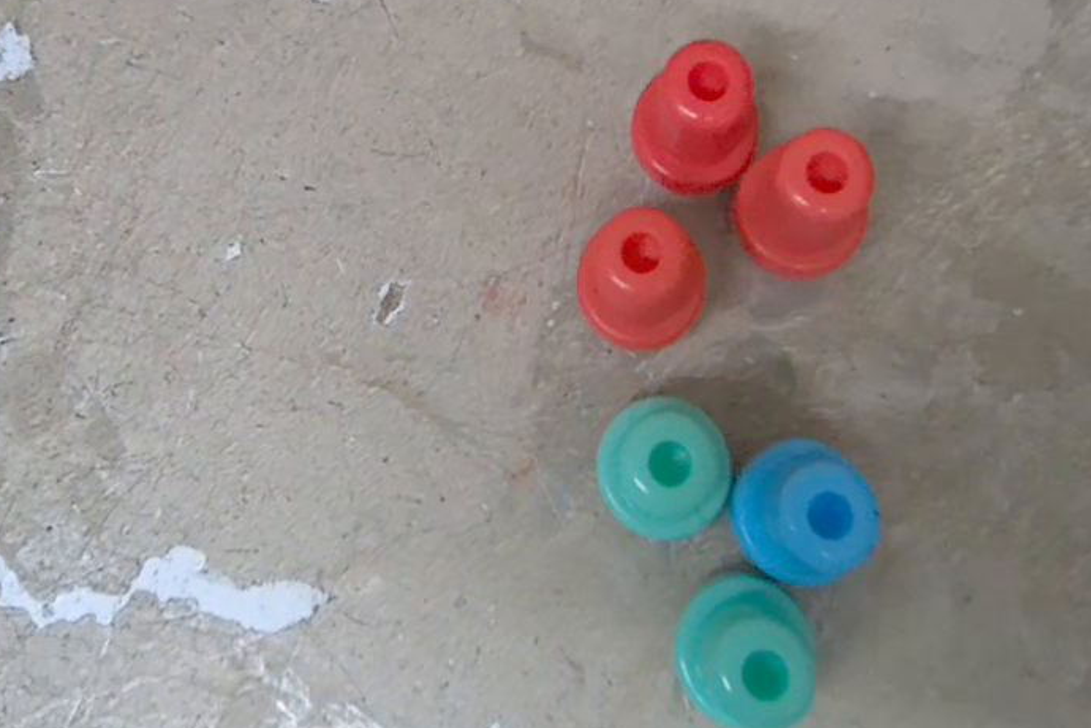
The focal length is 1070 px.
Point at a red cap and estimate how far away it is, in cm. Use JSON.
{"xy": [699, 108], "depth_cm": 20.1}
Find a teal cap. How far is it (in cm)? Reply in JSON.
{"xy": [668, 470], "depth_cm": 19.1}
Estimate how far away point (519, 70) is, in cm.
24.3
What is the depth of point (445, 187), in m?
0.239
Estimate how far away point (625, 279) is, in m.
0.193
